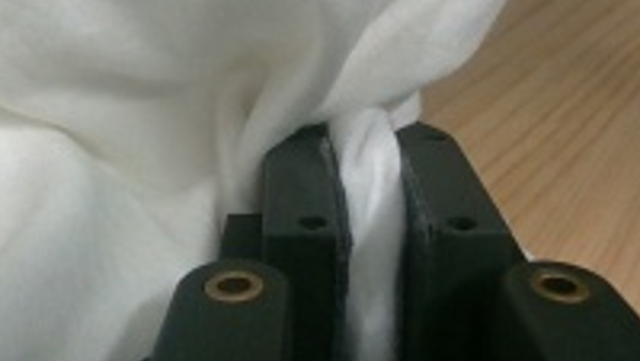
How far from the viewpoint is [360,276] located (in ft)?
0.295

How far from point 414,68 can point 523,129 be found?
7.9 centimetres

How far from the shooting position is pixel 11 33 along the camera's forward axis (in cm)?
11.8

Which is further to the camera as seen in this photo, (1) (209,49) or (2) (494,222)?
(1) (209,49)

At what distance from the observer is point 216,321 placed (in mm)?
67

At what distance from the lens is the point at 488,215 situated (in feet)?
0.274

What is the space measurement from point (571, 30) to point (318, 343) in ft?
0.535

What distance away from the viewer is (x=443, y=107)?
0.596ft

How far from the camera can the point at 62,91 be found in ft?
0.415

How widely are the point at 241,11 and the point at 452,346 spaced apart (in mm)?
58

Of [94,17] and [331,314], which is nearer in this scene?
[331,314]

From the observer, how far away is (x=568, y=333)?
6.6cm

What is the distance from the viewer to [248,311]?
0.223ft

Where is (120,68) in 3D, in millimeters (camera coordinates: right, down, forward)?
(-35, -20, 121)

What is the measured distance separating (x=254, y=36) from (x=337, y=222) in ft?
0.132

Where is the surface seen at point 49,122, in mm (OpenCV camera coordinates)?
(-52, -11, 132)

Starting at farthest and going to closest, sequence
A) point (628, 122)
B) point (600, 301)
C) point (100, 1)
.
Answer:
point (628, 122)
point (100, 1)
point (600, 301)

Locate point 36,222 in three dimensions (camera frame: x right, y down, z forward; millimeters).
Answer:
(-48, 7, 116)

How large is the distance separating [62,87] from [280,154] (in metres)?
0.052

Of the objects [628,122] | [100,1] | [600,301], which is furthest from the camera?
[628,122]

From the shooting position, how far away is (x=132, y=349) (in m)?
0.112

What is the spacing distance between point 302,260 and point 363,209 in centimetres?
1.6

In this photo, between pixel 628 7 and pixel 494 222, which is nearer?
pixel 494 222
